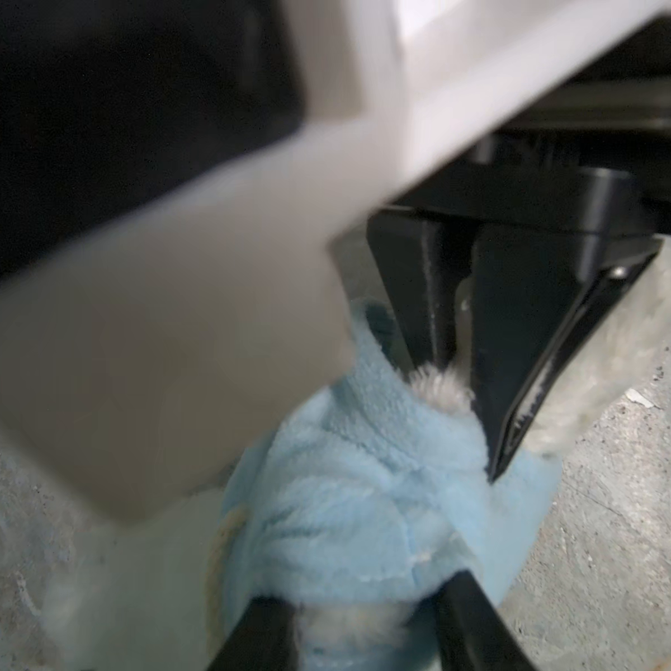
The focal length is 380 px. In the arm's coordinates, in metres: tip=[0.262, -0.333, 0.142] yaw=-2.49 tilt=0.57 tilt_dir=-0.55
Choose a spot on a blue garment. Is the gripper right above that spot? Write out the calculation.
Blue garment: at (379, 511)
Spot straight below the gripper: (366, 563)
Error right in the picture ≈ 0.006 m
Error up in the picture ≈ 0.017 m
Picture right, in the arm's axes = (cos(yaw), sin(yaw)) = (cos(-2.49), sin(-2.49)) = (-0.795, -0.606)
Picture up, in the arm's axes = (-sin(yaw), cos(yaw)) = (0.606, -0.795)
Move = error right × picture right + error up × picture up = 0.006 × (-0.795, -0.606) + 0.017 × (0.606, -0.795) = (0.006, -0.017) m
Target = tip + move = (0.262, -0.333) + (0.006, -0.017) = (0.268, -0.350) m
Distance to move = √(0.006² + (-0.017)²) = 0.018 m
Lined up (within 0.02 m)? 0.018 < 0.02, so yes
